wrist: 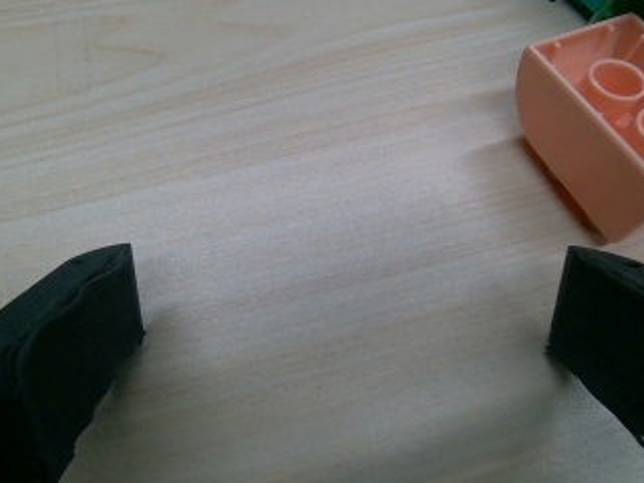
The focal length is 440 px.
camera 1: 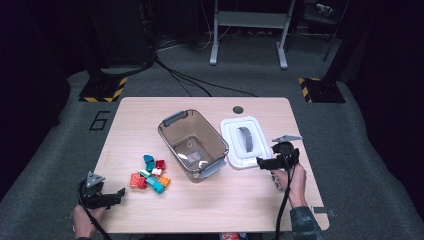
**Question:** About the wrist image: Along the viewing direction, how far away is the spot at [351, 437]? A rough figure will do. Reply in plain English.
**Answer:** The photo places the spot at [351, 437] at a depth of 89 mm.

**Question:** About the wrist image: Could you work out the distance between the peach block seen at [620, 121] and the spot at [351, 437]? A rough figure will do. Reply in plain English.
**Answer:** From the peach block seen at [620, 121] to the spot at [351, 437] it is 93 mm.

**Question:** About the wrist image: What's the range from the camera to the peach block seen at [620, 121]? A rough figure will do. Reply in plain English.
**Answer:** The peach block seen at [620, 121] lies at roughly 102 mm from the camera.

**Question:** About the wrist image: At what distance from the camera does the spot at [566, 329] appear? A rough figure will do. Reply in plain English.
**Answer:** The spot at [566, 329] lies at roughly 83 mm from the camera.

